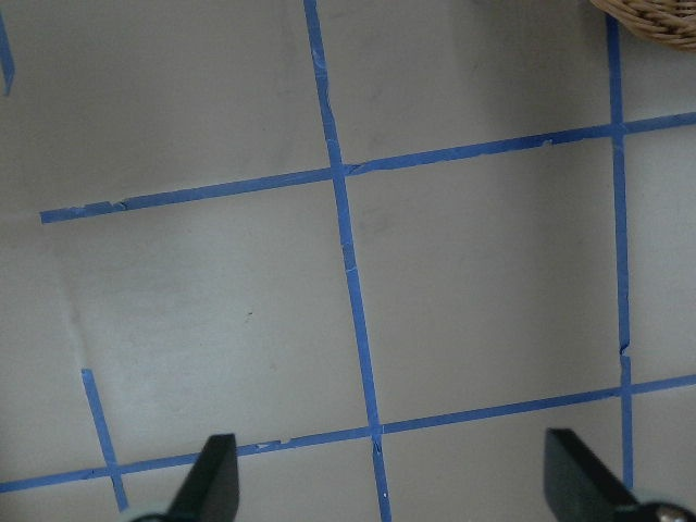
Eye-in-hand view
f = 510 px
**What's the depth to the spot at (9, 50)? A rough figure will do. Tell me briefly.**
About 39 centimeters.

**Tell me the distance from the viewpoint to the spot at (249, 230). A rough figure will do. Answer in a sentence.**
It's about 43 centimeters away.

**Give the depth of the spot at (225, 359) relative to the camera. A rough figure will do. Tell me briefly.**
45 centimeters or so.

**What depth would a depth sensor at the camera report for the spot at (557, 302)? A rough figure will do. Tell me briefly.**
45 centimeters.

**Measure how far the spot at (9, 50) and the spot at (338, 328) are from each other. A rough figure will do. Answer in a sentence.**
The distance is about 35 centimeters.

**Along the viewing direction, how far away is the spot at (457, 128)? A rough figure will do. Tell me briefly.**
Depth: 42 centimeters.

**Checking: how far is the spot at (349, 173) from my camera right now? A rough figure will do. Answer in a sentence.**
I'd say 42 centimeters.

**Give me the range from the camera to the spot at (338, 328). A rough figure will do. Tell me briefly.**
Somewhere near 45 centimeters.

